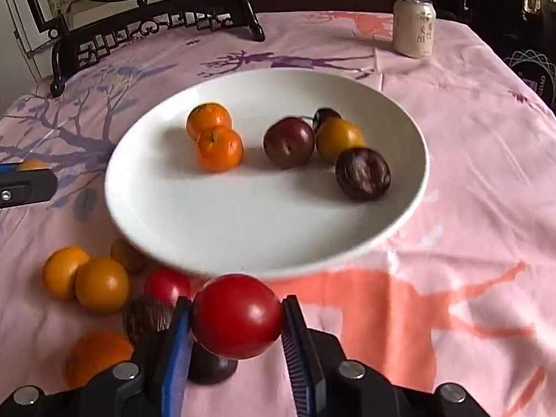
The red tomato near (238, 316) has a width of 2.9 cm.
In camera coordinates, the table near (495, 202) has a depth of 21.2 cm.
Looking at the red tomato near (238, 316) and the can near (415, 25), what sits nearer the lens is the red tomato.
